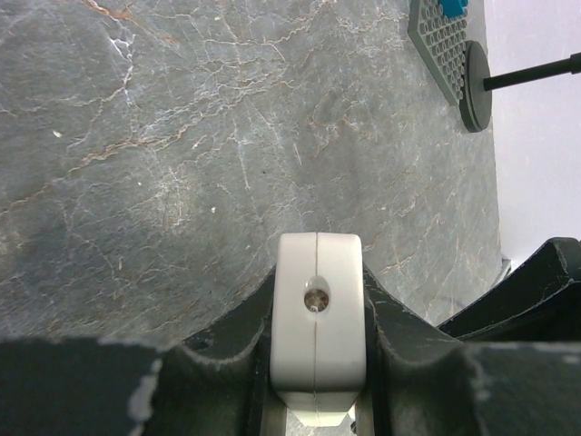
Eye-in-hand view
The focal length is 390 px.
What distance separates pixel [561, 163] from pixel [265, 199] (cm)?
61.4 cm
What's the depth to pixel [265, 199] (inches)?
7.6 in
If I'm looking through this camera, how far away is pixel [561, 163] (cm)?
59.8 cm
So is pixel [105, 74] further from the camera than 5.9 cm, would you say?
yes
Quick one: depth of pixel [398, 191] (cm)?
31.5 cm
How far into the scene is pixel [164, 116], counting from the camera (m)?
0.152 m
